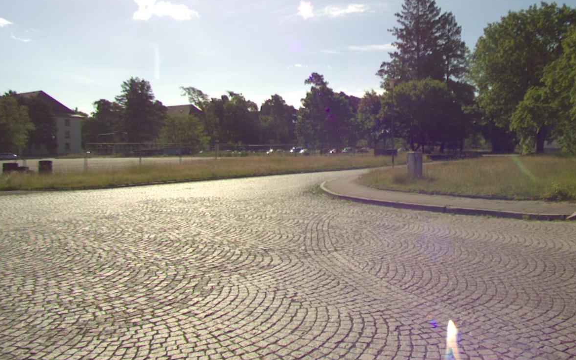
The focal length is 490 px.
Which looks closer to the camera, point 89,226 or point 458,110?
point 89,226

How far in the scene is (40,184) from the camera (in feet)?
78.0

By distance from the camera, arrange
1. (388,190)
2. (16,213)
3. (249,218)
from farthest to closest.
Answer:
(388,190), (16,213), (249,218)

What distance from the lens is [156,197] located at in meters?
17.6

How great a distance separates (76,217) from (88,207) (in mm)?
2310

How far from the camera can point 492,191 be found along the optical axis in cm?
1251

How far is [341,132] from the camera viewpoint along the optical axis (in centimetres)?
7537

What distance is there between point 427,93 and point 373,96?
10.0 meters

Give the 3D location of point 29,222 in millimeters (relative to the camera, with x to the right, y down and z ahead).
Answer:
(-5568, 864, 11409)

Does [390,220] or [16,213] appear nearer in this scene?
[390,220]

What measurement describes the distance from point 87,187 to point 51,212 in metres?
9.98

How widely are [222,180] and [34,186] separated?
9.46 meters

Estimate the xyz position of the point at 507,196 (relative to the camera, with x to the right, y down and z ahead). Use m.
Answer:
(5.64, 0.43, 12.05)

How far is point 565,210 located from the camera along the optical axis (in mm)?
9895

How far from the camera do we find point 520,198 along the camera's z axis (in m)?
11.7

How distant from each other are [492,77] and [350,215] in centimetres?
5463

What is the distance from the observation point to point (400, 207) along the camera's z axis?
41.2 feet

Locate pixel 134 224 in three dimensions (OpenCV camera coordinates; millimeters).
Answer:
(-3159, 876, 10673)

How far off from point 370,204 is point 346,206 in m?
0.79

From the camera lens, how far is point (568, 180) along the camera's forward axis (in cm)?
1277

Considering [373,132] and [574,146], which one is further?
[373,132]

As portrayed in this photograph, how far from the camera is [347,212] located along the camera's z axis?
11986 mm

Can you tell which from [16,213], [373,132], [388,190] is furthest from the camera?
[373,132]
